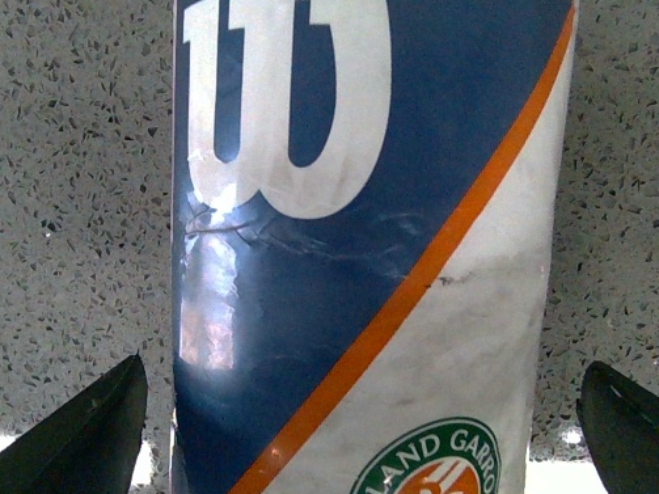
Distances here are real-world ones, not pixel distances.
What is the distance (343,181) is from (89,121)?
0.341 feet

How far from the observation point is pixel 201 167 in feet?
0.243

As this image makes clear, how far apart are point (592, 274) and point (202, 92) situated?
0.111 metres

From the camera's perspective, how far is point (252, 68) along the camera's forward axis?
0.223ft

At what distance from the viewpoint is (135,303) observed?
147 millimetres

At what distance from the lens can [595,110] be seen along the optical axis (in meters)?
0.132

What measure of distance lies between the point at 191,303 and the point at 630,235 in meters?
0.114

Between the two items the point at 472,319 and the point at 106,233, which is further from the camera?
the point at 106,233

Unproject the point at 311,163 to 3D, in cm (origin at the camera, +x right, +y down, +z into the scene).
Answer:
(-0.2, -1.1, 6.8)

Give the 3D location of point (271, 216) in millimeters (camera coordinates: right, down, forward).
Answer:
(-8, -4, 70)

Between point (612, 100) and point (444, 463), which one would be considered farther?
point (612, 100)

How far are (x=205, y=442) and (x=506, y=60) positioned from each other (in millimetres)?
68

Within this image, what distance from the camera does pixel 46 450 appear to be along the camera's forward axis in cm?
7.0

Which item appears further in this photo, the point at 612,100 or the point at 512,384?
the point at 612,100

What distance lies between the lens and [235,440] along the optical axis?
0.245ft

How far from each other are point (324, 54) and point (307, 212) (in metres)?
0.020

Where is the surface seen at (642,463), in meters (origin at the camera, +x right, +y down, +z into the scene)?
(0.049, 0.034, 0.083)

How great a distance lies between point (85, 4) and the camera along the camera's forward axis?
0.454 ft

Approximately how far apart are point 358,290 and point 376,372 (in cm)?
1.2

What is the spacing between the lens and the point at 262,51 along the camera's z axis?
0.221 ft

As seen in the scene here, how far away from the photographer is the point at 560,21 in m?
0.073
